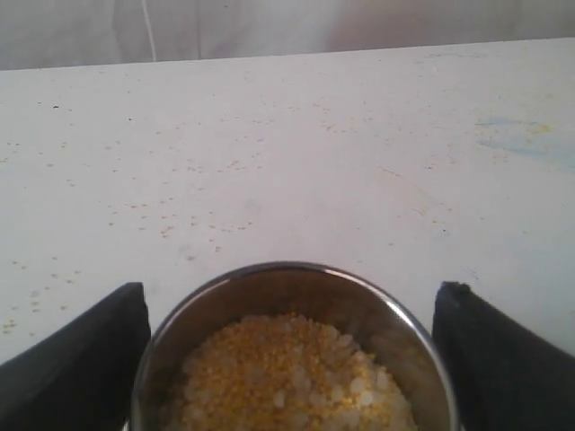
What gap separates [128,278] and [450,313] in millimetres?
150

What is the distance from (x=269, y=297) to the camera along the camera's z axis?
12.2 cm

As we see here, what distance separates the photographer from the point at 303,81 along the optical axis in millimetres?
401

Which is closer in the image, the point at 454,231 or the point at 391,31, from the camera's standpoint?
the point at 454,231

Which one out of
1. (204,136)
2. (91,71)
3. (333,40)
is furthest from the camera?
(333,40)

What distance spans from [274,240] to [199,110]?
0.513ft

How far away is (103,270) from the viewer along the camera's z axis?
0.209 metres

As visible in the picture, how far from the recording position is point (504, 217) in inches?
10.15

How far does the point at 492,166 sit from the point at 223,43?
0.325m

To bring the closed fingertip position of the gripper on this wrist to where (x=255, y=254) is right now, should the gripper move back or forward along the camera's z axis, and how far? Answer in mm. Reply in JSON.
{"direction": "forward", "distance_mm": 103}

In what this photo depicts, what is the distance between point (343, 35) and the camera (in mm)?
524

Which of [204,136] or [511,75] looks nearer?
[204,136]

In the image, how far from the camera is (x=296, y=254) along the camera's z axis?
0.735 ft

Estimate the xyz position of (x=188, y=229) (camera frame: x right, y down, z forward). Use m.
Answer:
(-0.052, 0.018, 0.235)

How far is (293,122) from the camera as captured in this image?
338mm

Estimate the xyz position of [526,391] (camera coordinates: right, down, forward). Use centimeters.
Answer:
(4.1, 3.4, 7.7)

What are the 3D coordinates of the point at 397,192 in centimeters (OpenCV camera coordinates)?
(6.8, -0.2, 27.2)

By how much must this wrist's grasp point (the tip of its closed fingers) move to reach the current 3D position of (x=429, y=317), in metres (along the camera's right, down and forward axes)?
(0.062, 0.022, 0.078)

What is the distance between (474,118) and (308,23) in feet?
0.775

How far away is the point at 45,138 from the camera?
0.300 metres

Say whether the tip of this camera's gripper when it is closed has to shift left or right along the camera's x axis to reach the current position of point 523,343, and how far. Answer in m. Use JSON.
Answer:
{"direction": "right", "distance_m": 0.043}

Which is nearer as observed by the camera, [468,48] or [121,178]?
[121,178]

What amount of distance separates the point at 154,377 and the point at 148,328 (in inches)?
0.78

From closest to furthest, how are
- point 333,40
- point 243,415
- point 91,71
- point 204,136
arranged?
point 243,415, point 204,136, point 91,71, point 333,40

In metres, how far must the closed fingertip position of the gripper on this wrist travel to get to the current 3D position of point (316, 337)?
0.009

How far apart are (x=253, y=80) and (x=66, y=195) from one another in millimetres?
202

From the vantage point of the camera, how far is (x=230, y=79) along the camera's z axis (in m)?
0.397
